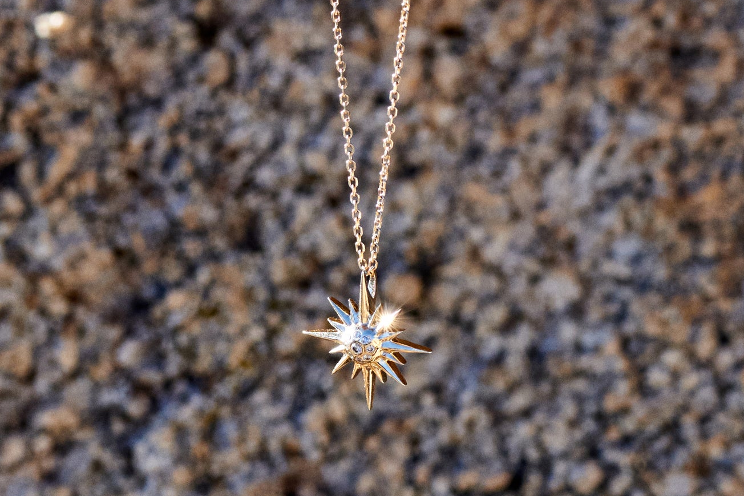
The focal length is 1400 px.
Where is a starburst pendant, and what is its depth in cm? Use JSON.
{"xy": [367, 340], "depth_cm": 16.4}
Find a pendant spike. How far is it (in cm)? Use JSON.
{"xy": [365, 299], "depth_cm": 16.5}
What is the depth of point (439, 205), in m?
0.188
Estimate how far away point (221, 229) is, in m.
0.187
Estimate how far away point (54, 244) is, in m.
0.187
